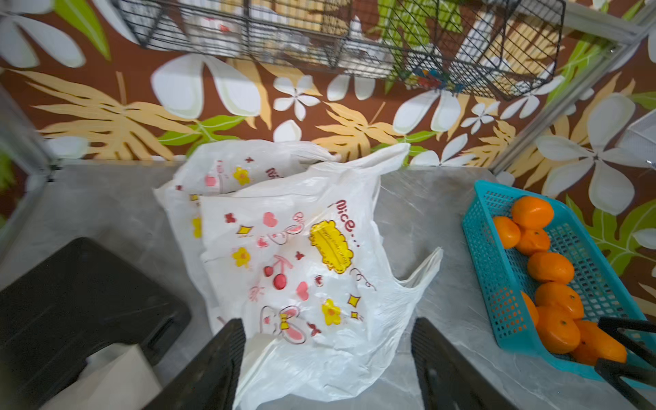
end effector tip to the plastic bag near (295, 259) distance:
32.5 cm
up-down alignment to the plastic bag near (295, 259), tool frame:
18.4 cm down
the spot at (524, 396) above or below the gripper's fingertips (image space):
below
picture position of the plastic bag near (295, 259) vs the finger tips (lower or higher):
higher
